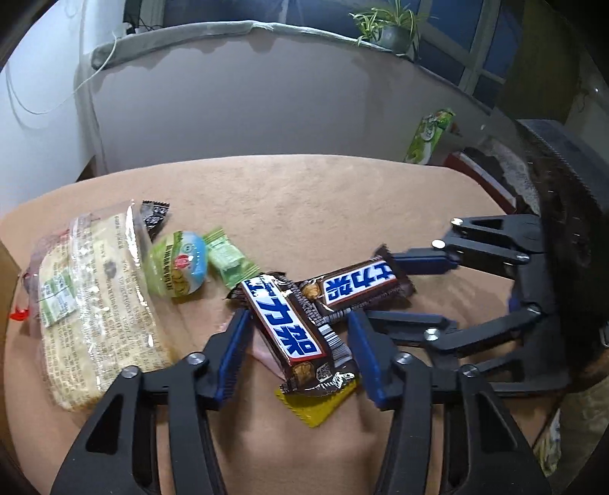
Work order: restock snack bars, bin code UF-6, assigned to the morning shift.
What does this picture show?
Black and blue gripper jaws reach toward packaged snacks on a tan surface, with a plant by a window in the background.
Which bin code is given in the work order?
UF-6
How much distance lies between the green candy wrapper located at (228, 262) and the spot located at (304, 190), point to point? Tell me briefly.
Just about 4.2 inches.
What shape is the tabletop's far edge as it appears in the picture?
Curved, like a shallow arc
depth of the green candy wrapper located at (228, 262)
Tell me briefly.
Roughly 5.6 inches.
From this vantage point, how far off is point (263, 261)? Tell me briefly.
6.1 inches, roughly.
